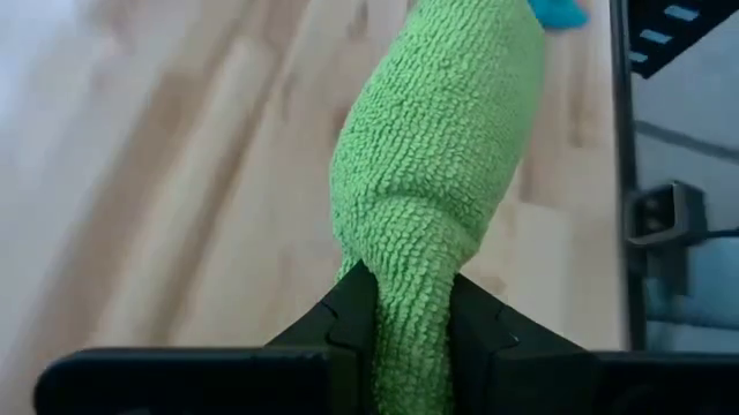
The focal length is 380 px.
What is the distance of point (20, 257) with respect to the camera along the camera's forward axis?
0.741 feet

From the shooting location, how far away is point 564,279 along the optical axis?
289mm

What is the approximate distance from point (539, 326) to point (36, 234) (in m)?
0.292

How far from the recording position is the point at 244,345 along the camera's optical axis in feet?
0.759

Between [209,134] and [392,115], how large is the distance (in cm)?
21.8

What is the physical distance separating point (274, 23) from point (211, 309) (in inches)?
9.58

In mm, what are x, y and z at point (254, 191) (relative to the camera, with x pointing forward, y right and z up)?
(267, -84, 14)

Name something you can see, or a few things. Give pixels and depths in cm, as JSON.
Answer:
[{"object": "rolled towel", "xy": [411, 306], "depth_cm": 8.2}]

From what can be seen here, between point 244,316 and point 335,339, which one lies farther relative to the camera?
point 244,316

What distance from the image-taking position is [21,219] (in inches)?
9.18

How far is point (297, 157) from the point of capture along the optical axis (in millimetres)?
283

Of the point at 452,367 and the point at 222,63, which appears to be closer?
the point at 452,367

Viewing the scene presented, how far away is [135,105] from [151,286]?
137 millimetres

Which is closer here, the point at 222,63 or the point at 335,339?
the point at 335,339

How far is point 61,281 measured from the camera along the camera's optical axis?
22.5 centimetres

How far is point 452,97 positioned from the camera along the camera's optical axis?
100 millimetres

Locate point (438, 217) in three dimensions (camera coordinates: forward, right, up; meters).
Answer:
(0.092, 0.016, -0.001)

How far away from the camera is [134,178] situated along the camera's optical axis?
255 millimetres
